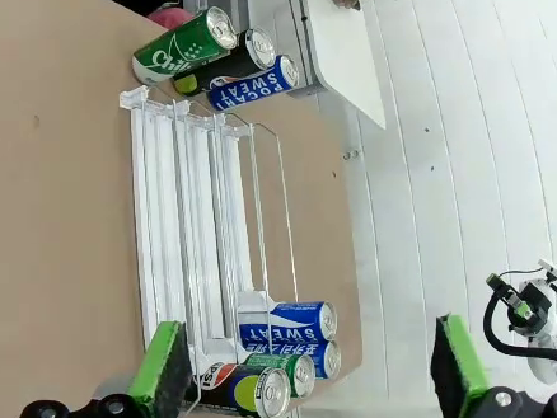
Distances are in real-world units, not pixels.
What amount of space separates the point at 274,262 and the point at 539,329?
0.53 metres

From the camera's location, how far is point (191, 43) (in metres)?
0.48

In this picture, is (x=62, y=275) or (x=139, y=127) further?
(x=139, y=127)

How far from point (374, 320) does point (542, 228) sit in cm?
83.5

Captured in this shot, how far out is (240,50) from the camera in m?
0.54

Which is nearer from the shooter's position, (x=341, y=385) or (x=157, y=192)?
(x=157, y=192)

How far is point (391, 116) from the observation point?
205.1 centimetres

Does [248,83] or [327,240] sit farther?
[327,240]

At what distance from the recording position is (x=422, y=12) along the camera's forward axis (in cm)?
200.4

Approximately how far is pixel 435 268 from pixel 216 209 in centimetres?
149.8

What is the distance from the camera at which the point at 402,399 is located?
1884 millimetres

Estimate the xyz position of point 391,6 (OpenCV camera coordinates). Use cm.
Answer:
(56.8, -98.3, 208.0)

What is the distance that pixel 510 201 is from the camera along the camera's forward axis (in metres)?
1.77

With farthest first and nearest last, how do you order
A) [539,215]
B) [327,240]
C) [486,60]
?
[486,60]
[539,215]
[327,240]

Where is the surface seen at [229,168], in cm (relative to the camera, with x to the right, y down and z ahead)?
(-7.1, -5.9, 67.2)

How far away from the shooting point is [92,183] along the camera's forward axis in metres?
0.46

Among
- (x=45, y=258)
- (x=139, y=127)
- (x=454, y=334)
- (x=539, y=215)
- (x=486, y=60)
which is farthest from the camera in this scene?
(x=486, y=60)

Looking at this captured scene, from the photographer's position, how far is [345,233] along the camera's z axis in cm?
105.1

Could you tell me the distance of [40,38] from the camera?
0.42 metres

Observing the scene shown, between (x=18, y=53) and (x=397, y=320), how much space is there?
1862 mm

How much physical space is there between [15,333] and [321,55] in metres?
1.03

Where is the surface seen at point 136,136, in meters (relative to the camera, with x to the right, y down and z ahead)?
(-0.165, -0.084, 0.518)

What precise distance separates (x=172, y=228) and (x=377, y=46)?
1.85 metres
